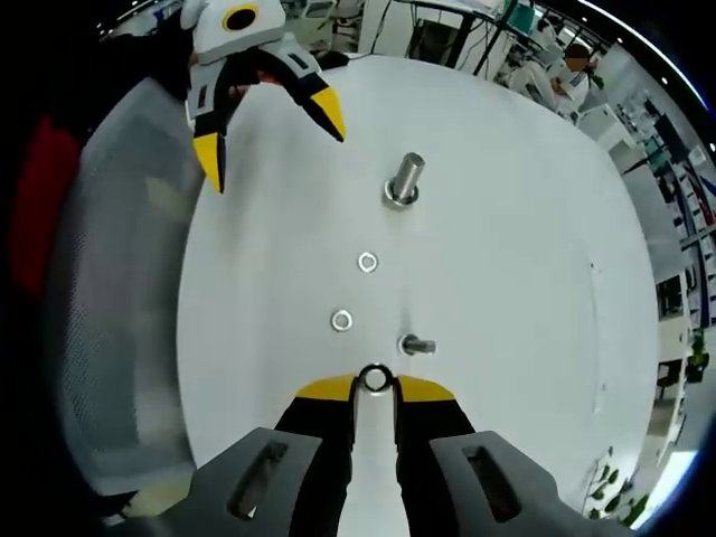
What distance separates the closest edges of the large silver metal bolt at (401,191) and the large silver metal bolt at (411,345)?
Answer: 0.121 m
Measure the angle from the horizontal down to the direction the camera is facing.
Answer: 73 deg
